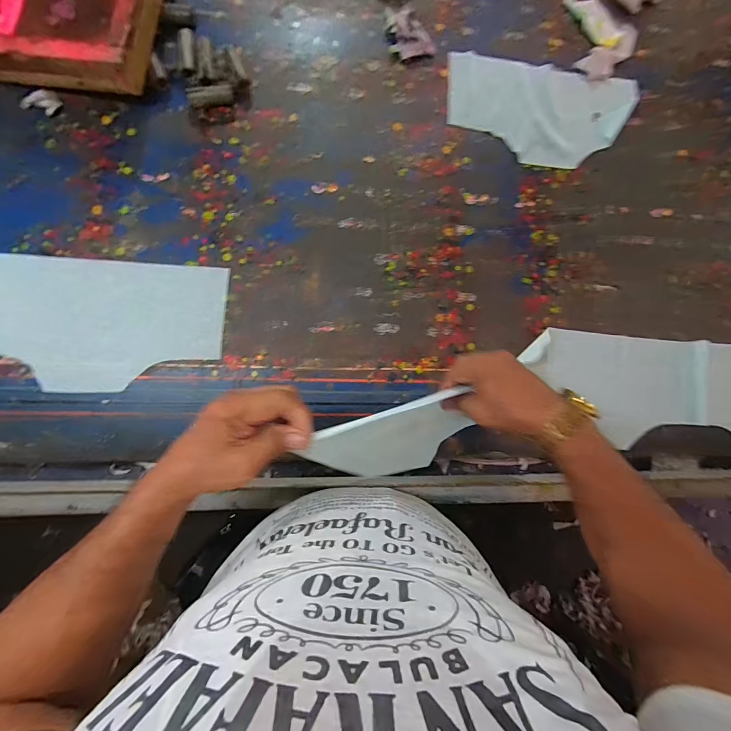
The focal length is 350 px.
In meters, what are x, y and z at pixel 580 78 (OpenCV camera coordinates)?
(0.350, -0.465, 0.563)

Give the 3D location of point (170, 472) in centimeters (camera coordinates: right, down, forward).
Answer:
(-16.0, 8.7, 28.4)

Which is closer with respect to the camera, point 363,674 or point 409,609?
point 363,674

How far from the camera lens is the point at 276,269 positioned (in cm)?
47.3

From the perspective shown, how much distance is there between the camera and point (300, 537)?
299 mm

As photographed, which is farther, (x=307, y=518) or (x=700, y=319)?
(x=700, y=319)

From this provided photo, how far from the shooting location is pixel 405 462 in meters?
0.468

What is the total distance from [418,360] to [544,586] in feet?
4.886

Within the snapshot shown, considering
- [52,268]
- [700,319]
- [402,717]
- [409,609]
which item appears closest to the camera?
[402,717]

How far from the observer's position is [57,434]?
1.388 feet

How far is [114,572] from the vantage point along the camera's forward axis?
275 mm

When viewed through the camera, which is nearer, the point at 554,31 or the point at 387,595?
the point at 387,595

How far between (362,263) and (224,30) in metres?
0.402

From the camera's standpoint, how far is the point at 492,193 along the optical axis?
1.733ft

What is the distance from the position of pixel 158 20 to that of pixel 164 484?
61.5 centimetres

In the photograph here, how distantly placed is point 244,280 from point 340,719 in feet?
1.443

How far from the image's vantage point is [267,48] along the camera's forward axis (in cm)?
51.2

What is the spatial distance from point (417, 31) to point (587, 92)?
0.951 ft

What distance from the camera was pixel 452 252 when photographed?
507 millimetres

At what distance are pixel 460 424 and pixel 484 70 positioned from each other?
53.3 centimetres

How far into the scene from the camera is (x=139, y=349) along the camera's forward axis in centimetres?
44.2

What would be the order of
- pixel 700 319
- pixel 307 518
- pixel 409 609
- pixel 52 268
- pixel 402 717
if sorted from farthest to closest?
pixel 700 319, pixel 52 268, pixel 307 518, pixel 409 609, pixel 402 717

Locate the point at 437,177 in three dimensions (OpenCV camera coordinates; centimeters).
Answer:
(10.9, -28.2, 52.1)
